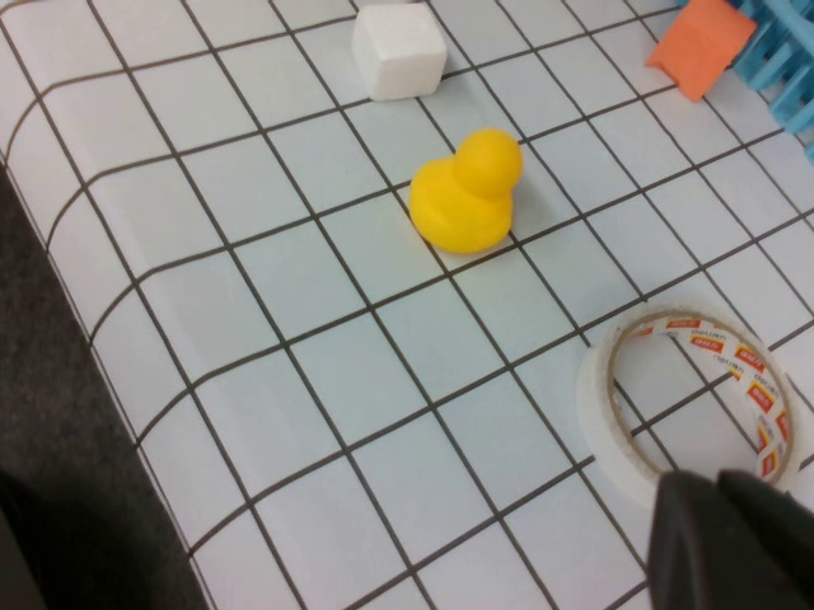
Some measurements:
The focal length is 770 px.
Operator: Measuring x from the photo's centre, increasing to the right, is the tape roll's horizontal error positive or negative?
Robot: Positive
Operator: If a crop box centered on the yellow rubber duck were slid until it was centered on the tape roll, would it slide left or right?
Robot: Right
